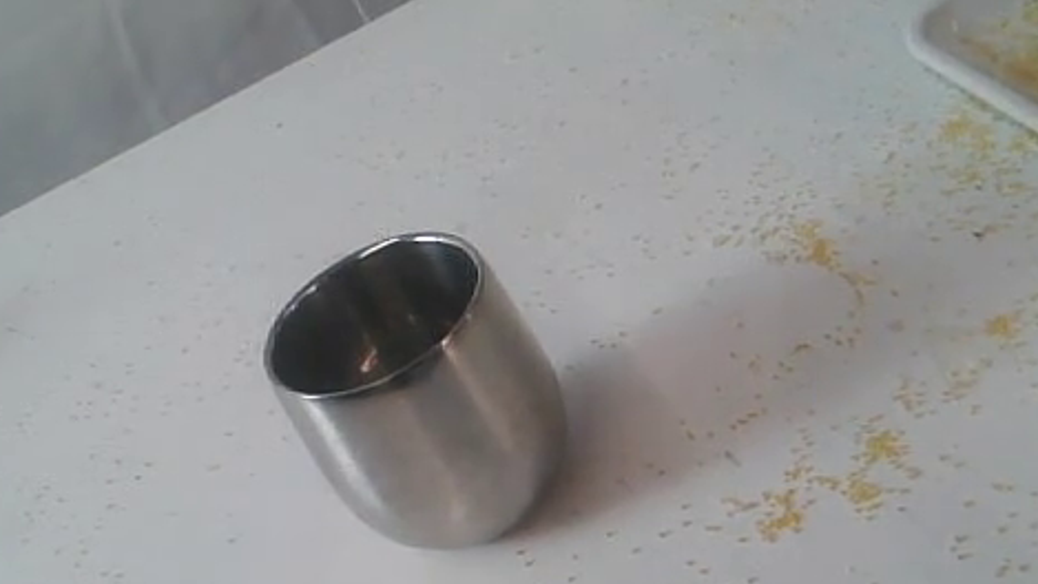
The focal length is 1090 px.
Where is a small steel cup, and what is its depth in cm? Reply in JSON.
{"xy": [412, 379], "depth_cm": 27.8}
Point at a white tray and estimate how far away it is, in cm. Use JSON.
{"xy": [939, 38], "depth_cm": 42.9}
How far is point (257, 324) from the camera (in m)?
0.473
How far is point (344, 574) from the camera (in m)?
0.343
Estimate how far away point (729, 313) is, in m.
0.363
